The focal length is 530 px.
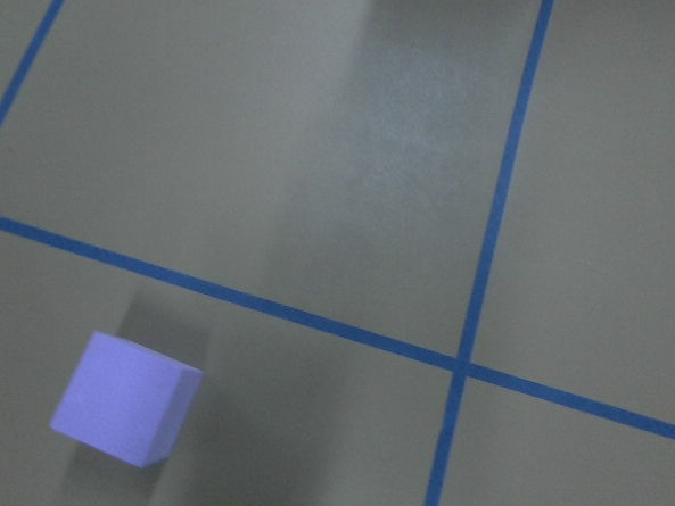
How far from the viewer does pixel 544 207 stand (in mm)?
422

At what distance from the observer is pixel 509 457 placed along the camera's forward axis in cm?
37.6

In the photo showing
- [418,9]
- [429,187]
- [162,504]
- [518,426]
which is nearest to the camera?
[162,504]

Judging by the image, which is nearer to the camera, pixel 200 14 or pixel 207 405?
pixel 207 405

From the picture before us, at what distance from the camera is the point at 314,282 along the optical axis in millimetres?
398

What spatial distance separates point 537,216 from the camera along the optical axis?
42.0 cm

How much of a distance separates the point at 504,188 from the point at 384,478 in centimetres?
23.9

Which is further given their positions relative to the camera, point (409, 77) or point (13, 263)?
point (409, 77)

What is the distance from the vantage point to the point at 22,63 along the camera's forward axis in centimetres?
42.5

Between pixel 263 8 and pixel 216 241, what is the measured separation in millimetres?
211

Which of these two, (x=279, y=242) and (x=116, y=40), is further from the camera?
(x=116, y=40)

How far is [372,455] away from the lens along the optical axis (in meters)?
0.371

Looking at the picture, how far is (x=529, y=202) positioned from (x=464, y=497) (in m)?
0.226

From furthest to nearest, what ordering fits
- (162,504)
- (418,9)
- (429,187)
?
(418,9) → (429,187) → (162,504)

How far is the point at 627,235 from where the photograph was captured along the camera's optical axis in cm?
42.0

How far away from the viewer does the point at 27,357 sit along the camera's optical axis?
0.373m

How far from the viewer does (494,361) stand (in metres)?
0.392

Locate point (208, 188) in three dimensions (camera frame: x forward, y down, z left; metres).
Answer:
(0.410, -0.051, 0.101)

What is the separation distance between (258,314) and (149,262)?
9.2cm

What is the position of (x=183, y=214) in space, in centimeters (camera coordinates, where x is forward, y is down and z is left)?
(40.4, -3.0, 11.9)

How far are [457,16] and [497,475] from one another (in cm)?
37.4

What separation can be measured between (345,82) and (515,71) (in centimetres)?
14.6

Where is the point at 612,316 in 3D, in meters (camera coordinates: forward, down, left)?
(0.404, 0.049, -0.210)
